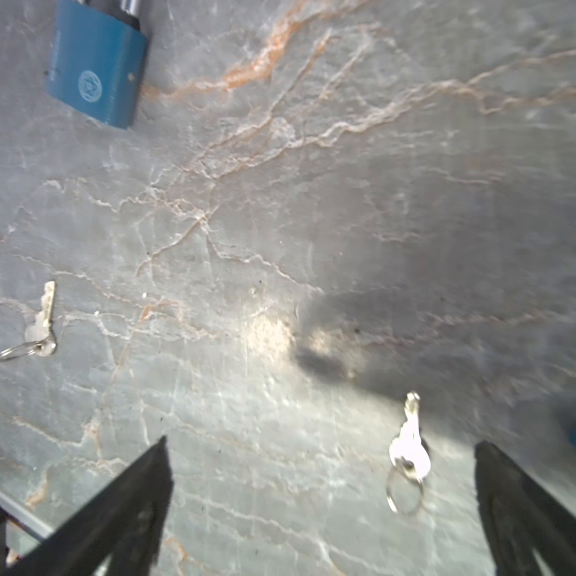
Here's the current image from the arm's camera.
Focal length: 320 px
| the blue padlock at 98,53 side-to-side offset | left 8.3 cm |
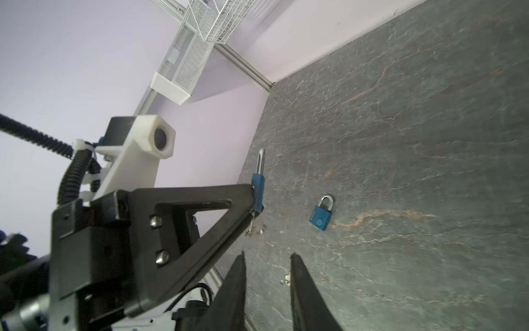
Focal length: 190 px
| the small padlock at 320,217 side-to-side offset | right 10.6 cm |
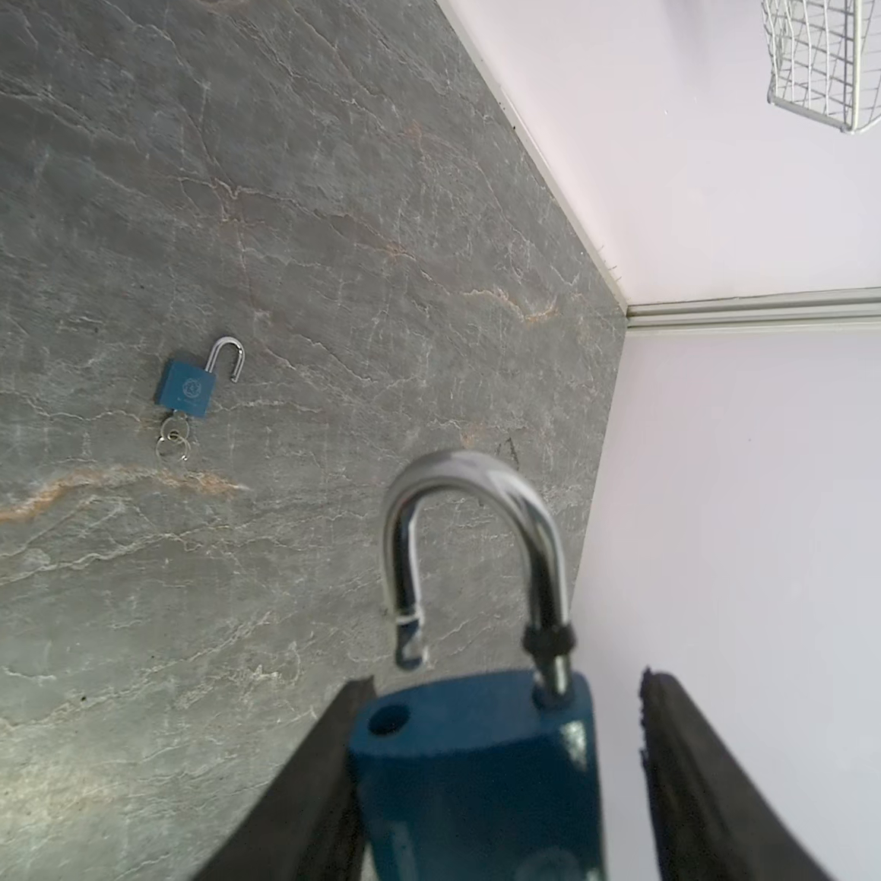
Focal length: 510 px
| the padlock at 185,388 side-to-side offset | left 17.1 cm |
